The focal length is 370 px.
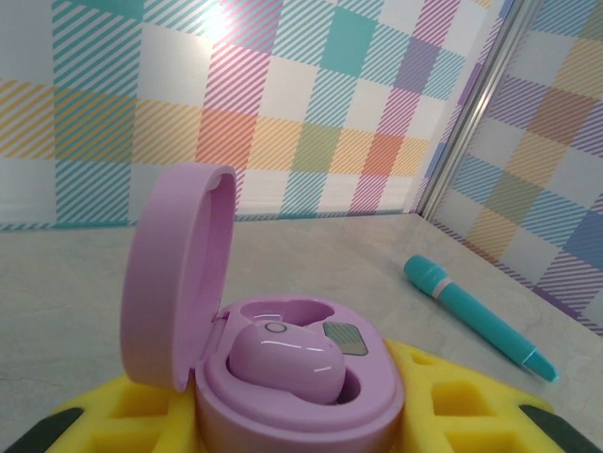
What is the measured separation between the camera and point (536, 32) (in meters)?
0.73

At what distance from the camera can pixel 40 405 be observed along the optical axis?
0.27 m

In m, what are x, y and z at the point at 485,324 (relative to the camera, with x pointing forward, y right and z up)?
(0.496, 0.256, -0.130)

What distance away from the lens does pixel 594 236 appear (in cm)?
66.6

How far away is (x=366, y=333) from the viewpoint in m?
0.08

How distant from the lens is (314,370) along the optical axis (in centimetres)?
6.2

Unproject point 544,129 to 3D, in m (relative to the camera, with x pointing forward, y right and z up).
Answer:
(0.724, 0.490, 0.193)

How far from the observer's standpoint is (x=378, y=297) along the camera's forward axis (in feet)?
1.72

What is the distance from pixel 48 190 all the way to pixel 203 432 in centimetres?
50.3

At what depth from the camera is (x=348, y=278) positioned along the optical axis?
0.54 m

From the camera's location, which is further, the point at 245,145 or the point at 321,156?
the point at 321,156

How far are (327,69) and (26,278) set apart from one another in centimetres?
49.4

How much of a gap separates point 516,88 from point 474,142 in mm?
135

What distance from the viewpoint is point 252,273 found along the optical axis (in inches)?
19.42

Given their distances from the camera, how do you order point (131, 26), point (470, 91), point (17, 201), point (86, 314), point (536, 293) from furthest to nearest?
point (470, 91) → point (536, 293) → point (17, 201) → point (131, 26) → point (86, 314)

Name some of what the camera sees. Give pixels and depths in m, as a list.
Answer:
- pink-purple charging case (301,402): 0.057 m
- lid (175,273): 0.048 m

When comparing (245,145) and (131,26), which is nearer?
(131,26)

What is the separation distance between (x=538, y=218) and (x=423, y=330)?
0.44m
